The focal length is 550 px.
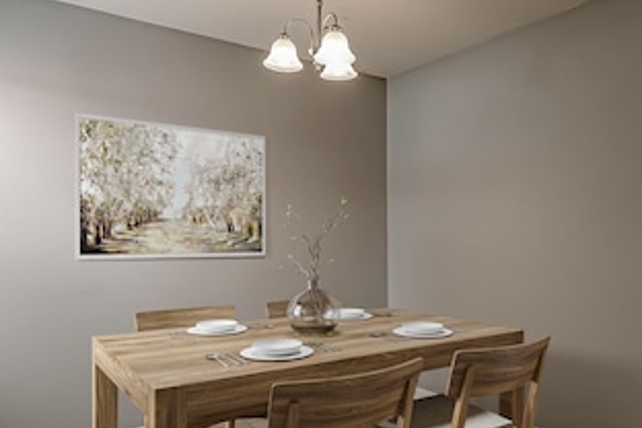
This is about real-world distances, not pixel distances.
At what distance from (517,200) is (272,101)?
70.0 inches

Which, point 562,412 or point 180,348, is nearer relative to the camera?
point 180,348

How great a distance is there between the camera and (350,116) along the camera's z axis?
4.22 metres

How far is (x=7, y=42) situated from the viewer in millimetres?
3038

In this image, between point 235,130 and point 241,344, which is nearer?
point 241,344

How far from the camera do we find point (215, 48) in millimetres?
3652

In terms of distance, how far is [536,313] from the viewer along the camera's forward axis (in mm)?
3181

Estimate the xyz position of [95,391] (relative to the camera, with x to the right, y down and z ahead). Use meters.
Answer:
(-0.94, 0.76, 2.38)

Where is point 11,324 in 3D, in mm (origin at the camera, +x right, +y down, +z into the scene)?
(-1603, 588, 2988)

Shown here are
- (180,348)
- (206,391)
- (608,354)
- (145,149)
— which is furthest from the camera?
(145,149)

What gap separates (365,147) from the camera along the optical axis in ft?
14.1

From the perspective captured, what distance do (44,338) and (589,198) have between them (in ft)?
10.1

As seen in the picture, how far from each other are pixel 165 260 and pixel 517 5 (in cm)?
254

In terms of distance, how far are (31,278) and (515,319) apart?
2797 mm

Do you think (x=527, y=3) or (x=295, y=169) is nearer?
(x=527, y=3)

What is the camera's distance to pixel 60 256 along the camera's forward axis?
313 centimetres

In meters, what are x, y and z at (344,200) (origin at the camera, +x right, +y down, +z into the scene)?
(0.20, -0.09, 4.15)

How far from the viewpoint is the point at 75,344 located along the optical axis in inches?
124

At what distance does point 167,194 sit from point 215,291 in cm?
68

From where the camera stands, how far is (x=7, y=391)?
2960mm

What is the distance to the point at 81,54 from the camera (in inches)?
127

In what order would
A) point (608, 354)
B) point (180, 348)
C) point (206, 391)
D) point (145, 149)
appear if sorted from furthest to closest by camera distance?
point (145, 149), point (608, 354), point (180, 348), point (206, 391)

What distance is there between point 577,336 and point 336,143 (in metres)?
2.16
